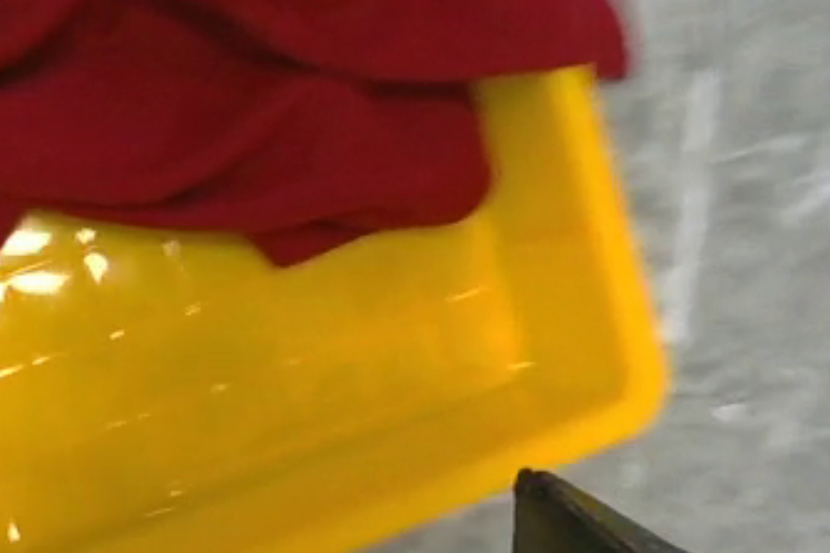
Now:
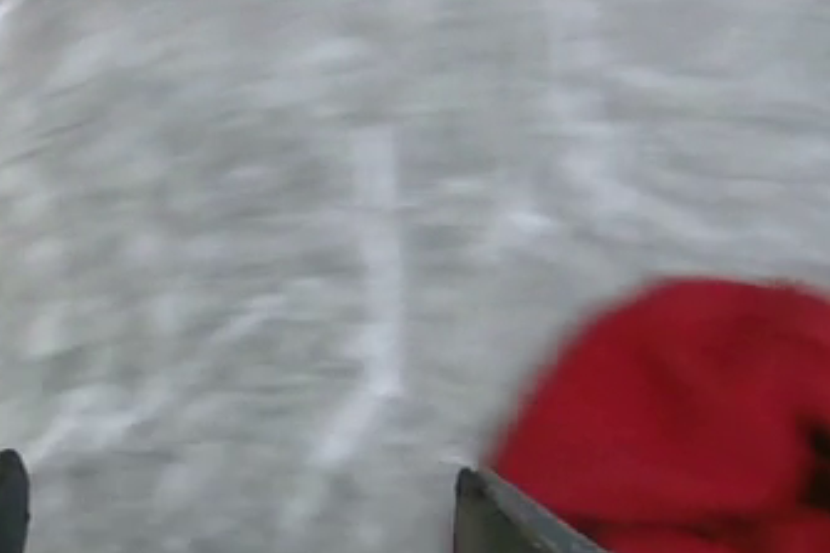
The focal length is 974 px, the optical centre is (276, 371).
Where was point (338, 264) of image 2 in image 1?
[649, 206]
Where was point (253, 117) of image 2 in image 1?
hidden
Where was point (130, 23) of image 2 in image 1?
out of view
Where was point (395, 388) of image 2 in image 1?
[682, 336]
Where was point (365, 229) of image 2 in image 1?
[681, 175]
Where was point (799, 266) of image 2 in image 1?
out of view
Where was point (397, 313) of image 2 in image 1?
[697, 263]
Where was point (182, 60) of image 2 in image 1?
out of view
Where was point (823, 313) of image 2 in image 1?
out of view
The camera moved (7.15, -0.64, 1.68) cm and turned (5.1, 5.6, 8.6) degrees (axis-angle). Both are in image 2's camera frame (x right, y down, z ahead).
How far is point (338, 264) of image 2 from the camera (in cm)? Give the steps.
In image 1: (649, 206)
Lens distortion: small
With the camera's turn undone = (649, 206) rotated by (-5.1, -5.6, -8.6) degrees = (519, 253)
Shift in x = 519 - 338 = 181 px
Pixels from centre = 519 - 276 = 243 px
Depth = (focal length × move right - pixels from centre × move ahead) / shift = (974 × 7.15 - 243 × 1.68) / 181 = (6964.1 - 408.24) / 181 = 6555.86 / 181 = 36.2 cm
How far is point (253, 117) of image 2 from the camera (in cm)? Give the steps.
In image 1: hidden, so can't triangulate
Estimated depth ≈ 34.8 cm
